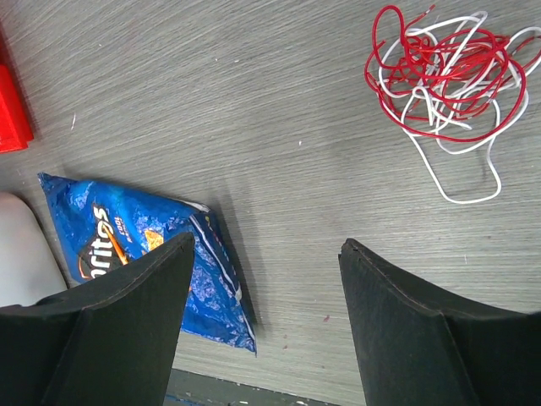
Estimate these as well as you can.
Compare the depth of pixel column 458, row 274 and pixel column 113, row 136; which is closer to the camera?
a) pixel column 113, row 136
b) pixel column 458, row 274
b
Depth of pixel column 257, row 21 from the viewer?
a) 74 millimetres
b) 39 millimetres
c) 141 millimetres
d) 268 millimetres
d
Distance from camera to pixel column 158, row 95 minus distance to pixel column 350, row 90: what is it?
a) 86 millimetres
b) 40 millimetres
a
